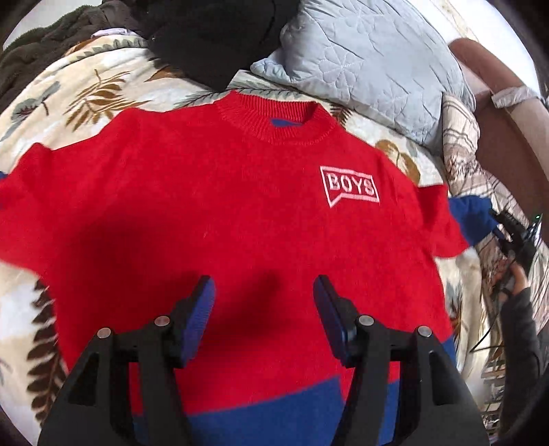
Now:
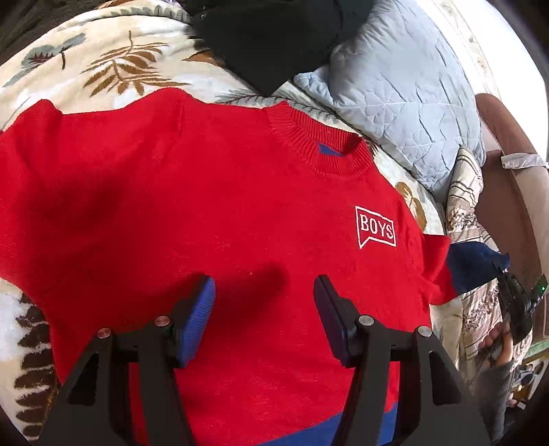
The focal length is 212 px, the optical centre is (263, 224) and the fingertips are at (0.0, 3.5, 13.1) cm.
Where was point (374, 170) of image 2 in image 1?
[340, 130]
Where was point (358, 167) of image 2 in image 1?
[320, 131]
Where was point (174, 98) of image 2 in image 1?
[133, 116]
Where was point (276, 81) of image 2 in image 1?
[224, 75]
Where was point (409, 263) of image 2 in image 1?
[400, 218]
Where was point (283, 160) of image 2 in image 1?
[240, 143]
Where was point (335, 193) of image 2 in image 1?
[297, 159]
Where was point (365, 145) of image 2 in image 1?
[327, 110]
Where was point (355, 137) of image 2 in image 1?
[313, 104]
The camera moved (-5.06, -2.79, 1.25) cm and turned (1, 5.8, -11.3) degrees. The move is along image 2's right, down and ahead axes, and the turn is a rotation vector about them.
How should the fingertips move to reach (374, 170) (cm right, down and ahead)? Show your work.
In image 1: (340, 130)
Lens distortion: too large to triangulate
Depth by eye ≈ 25.0 cm
Right of the camera ≈ 14.9 cm
Down from the camera ≈ -7.3 cm
From the fingertips = (right, down, depth) - fingertips = (14.9, -7.3, 25.0) - (0.0, 3.5, 13.1) = (14.9, -10.8, 11.9) cm
Between the fingers? no
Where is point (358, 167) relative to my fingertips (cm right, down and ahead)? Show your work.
In image 1: (320, 131)
Lens distortion: significant, but it mostly cancels in the depth
Corrected for the turn = (320, 131) rotated by (-1, -5.8, 11.3) degrees = (313, 148)
Disparity in x = 313 - 358 = -45 px
Pixels from centre = 313 - 263 = 50 px
Depth = (focal length × move right - pixels from centre × move ahead) / disparity = (212 × (-5.06) - 50 × 1.25) / (-45) = (-1072.72 - 62.5) / (-45) = -1135.22 / (-45) = 25.2 cm
Right of the camera ≈ 12.5 cm
Down from the camera ≈ -7.5 cm
From the fingertips = (right, down, depth) - fingertips = (12.5, -7.5, 25.2) - (0.0, 3.5, 13.1) = (12.5, -11.0, 12.1) cm
Between the fingers? no
